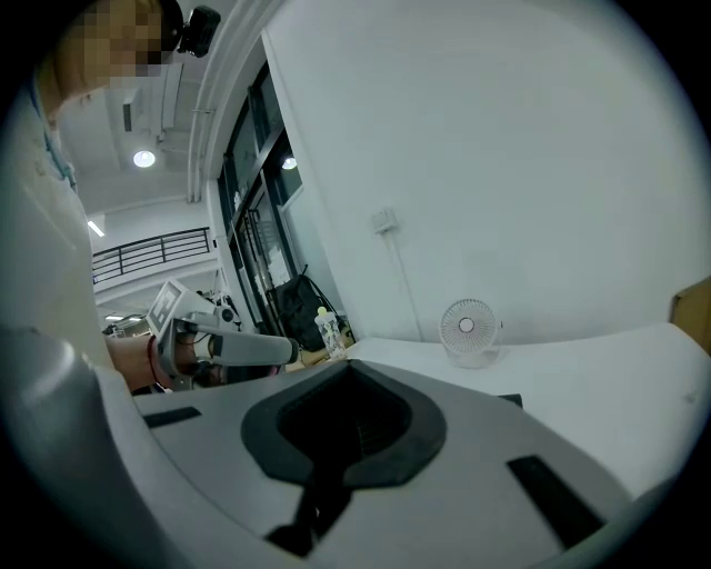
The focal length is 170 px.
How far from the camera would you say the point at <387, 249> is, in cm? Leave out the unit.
67.7
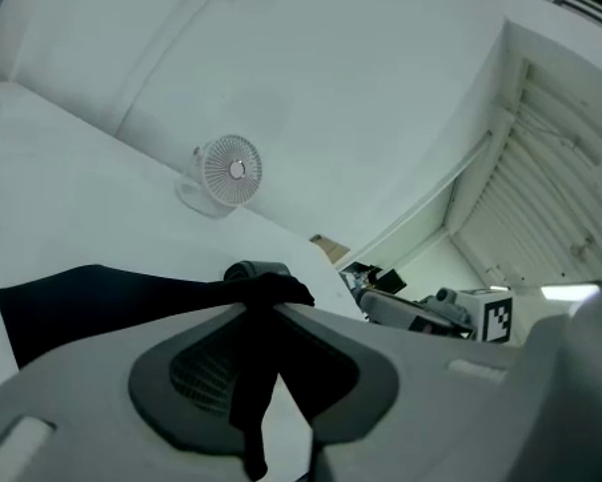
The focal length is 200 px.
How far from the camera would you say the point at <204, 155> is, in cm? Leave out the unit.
31.1
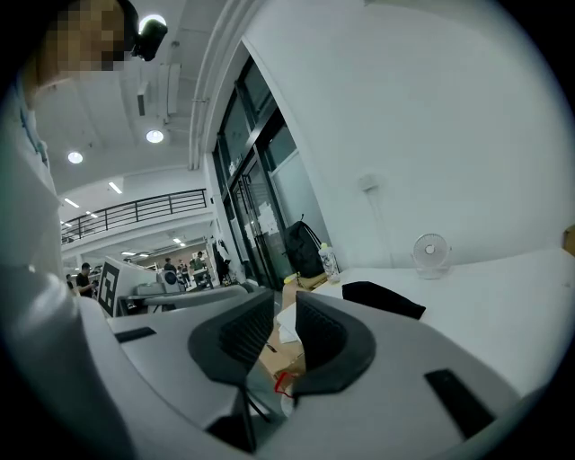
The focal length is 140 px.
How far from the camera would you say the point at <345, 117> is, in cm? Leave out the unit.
68.1
